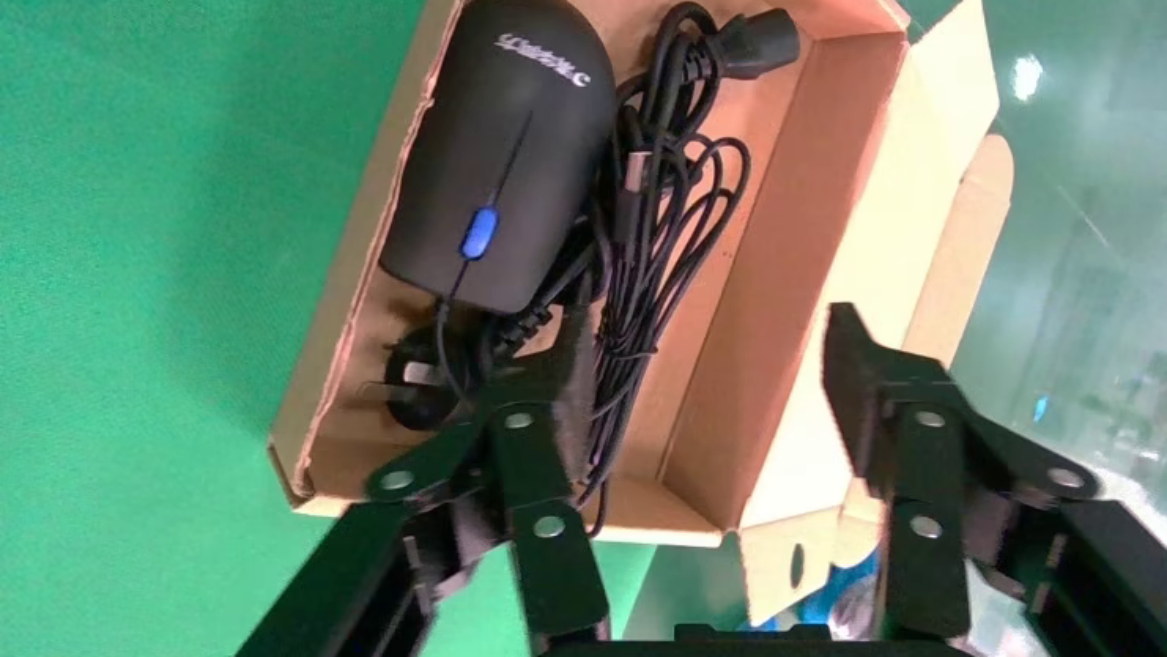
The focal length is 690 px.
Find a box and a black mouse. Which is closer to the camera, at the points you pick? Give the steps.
Box: pixel (729, 462), depth ~ 32.7 cm
Black mouse: pixel (517, 123), depth ~ 21.7 cm
Depths: 21.7 < 32.7
Closer to the camera: black mouse
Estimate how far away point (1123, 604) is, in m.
0.084
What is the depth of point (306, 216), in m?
0.213
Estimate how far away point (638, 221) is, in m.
0.255
